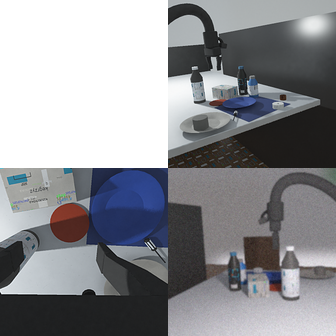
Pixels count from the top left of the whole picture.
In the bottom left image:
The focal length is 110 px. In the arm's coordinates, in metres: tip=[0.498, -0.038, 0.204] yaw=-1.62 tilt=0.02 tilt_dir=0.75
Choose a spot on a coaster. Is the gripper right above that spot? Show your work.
Coaster: at (69, 223)
Spot straight below the gripper: (67, 222)
Error right in the picture ≈ 0.005 m
Error up in the picture ≈ -0.002 m
Picture right, in the arm's axes = (cos(yaw), sin(yaw)) = (cos(-1.62), sin(-1.62)) = (-0.049, -0.999)
Picture up, in the arm's axes = (-sin(yaw), cos(yaw)) = (0.999, -0.049)
Move = error right * picture right + error up * picture up = 0.005 * (-0.049, -0.999) + (-0.002) * (0.999, -0.049) = (-0.002, -0.005) m
Target = tip + move = (0.498, -0.038) + (-0.002, -0.005) = (0.496, -0.043) m
Distance to move = sqrt((-0.002)^2 + (-0.005)^2) = 0.005 m
Lined up (within 0.02 m)? 0.005 < 0.02, so yes
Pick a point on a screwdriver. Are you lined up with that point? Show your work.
Screwdriver: at (152, 246)
Spot straight below the gripper: (67, 222)
Error right in the picture ≈ 0.219 m
Error up in the picture ≈ -0.056 m
Picture right, in the arm's axes = (cos(yaw), sin(yaw)) = (cos(-1.62), sin(-1.62)) = (-0.049, -0.999)
Picture up, in the arm's axes = (-sin(yaw), cos(yaw)) = (0.999, -0.049)
Move = error right * picture right + error up * picture up = 0.219 * (-0.049, -0.999) + (-0.056) * (0.999, -0.049) = (-0.067, -0.216) m
Target = tip + move = (0.498, -0.038) + (-0.067, -0.216) = (0.431, -0.254) m
Distance to move = sqrt((-0.067)^2 + (-0.216)^2) = 0.226 m
Lined up (within 0.02 m)? 0.226 >= 0.02, so no
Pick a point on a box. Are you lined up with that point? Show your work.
Box: at (39, 182)
Spot straight below the gripper: (67, 222)
Error right in the picture ≈ -0.048 m
Error up in the picture ≈ 0.081 m
Picture right, in the arm's axes = (cos(yaw), sin(yaw)) = (cos(-1.62), sin(-1.62)) = (-0.049, -0.999)
Picture up, in the arm's axes = (-sin(yaw), cos(yaw)) = (0.999, -0.049)
Move = error right * picture right + error up * picture up = -0.048 * (-0.049, -0.999) + 0.081 * (0.999, -0.049) = (0.083, 0.044) m
Target = tip + move = (0.498, -0.038) + (0.083, 0.044) = (0.581, 0.006) m
Distance to move = sqrt(0.083^2 + 0.044^2) = 0.094 m
Lined up (within 0.02 m)? 0.094 >= 0.02, so no
